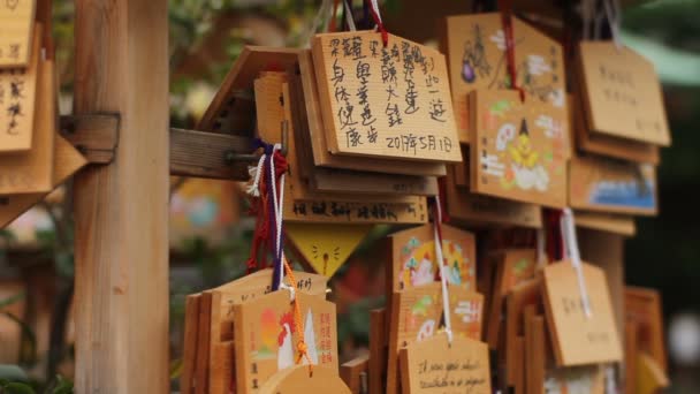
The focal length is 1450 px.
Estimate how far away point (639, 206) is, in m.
1.797
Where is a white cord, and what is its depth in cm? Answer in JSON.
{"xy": [442, 273], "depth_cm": 148.6}
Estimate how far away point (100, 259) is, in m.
1.262
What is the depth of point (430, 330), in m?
1.458
